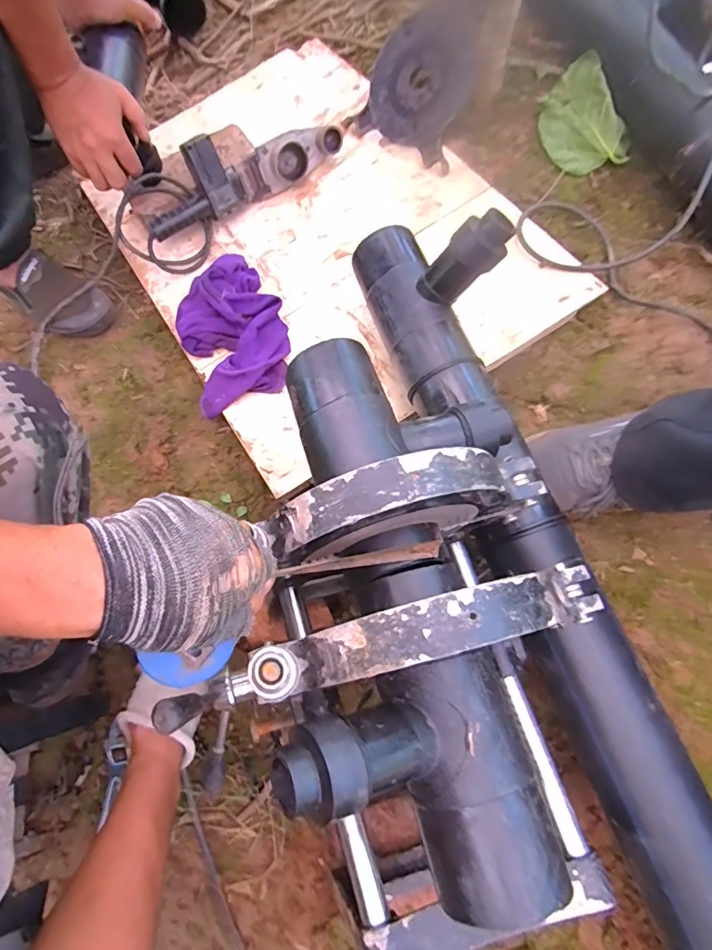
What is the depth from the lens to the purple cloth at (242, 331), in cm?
73.3
